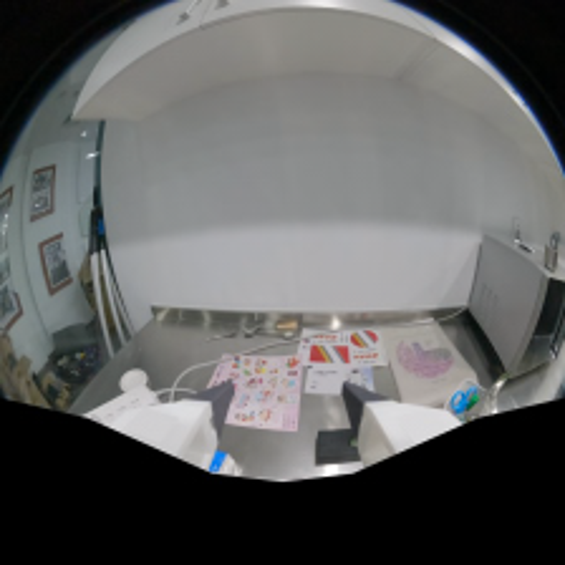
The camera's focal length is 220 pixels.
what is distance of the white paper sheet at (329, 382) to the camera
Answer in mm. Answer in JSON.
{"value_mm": 440}

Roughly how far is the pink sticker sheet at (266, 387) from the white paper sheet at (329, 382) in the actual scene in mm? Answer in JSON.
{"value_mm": 137}

